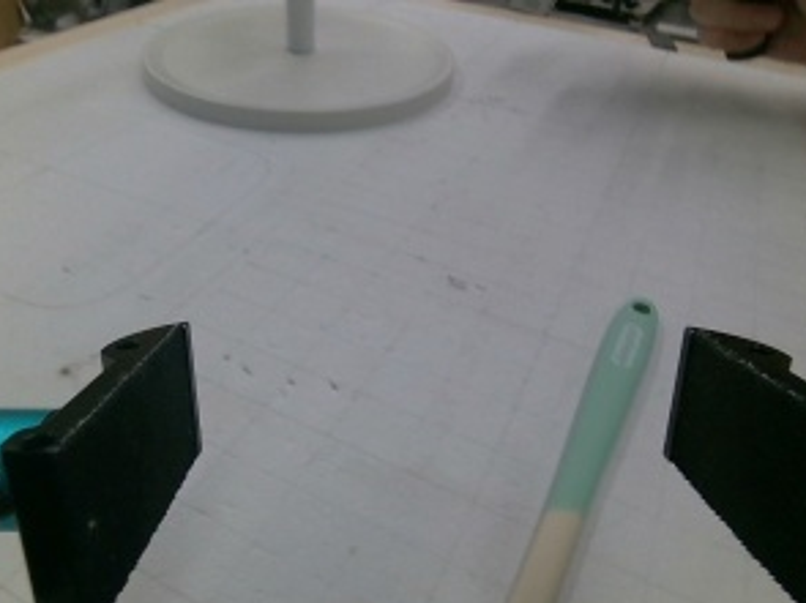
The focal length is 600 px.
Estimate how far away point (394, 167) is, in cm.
31.0
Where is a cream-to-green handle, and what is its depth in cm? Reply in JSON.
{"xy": [629, 336], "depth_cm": 22.2}
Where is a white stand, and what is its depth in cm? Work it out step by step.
Location: (356, 72)
Opposite edges: (146, 65), (452, 65)
Size in pixels = 452 - 146 = 306 px
True size ≈ 19.6 cm
Depth = focal length * true size / size in pixels = 600 * 19.6 / 306 = 38.4 cm
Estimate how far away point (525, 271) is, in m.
0.249
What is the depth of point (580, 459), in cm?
18.0
